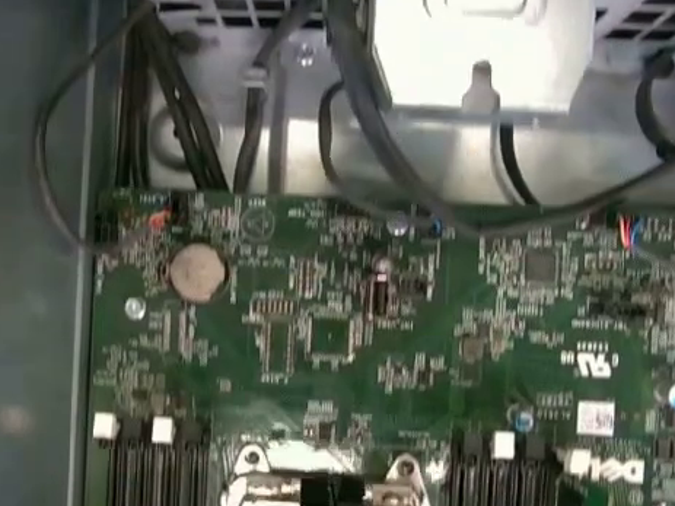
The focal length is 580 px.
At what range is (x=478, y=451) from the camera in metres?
0.194

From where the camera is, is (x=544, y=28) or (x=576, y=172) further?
(x=576, y=172)

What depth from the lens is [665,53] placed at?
9.01 inches

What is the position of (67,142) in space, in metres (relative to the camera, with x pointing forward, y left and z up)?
(0.189, 0.090, 0.037)

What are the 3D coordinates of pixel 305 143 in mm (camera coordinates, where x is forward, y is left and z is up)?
(226, 13, 42)

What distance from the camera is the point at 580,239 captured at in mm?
212

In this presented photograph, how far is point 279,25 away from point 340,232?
0.078 meters

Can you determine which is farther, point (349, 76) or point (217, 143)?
point (217, 143)

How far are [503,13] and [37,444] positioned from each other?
0.180 m

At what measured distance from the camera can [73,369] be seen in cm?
20.0

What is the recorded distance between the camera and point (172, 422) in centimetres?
19.2

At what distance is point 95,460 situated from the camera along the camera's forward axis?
0.668 ft

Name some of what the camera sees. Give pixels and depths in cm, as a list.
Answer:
- green motherboard (318, 317): 20.9 cm
- circuit board (318, 267): 21.0 cm

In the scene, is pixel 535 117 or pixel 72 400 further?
pixel 72 400

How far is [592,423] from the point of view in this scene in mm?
209

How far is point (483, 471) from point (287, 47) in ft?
0.567

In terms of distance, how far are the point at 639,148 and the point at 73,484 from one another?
9.61 inches

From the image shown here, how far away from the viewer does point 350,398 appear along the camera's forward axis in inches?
8.19
